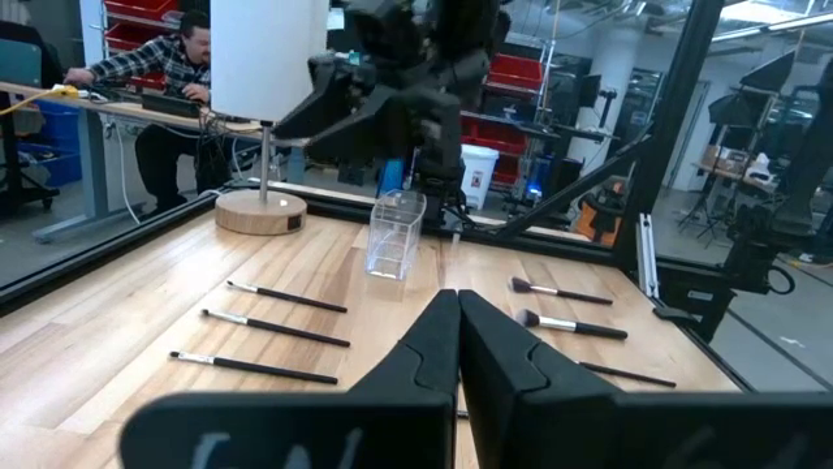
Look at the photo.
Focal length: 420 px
gripper to the silver ferrule near [551, 323] move?? left right up down fwd back
Answer in a sentence.
Answer: From the current fingertip position, the silver ferrule near [551, 323] is reached by moving 14.8 cm right, 21.6 cm down and 34.9 cm forward.
